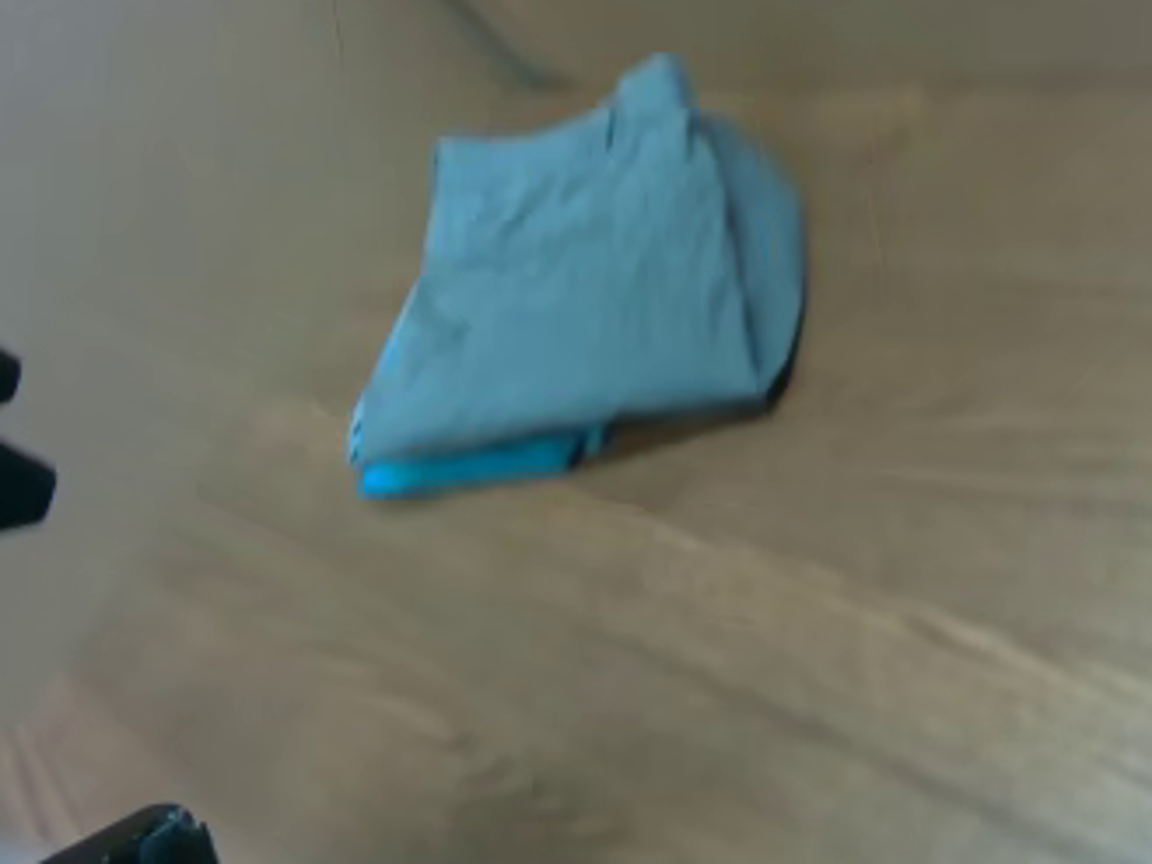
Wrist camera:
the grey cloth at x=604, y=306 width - 269 millimeters.
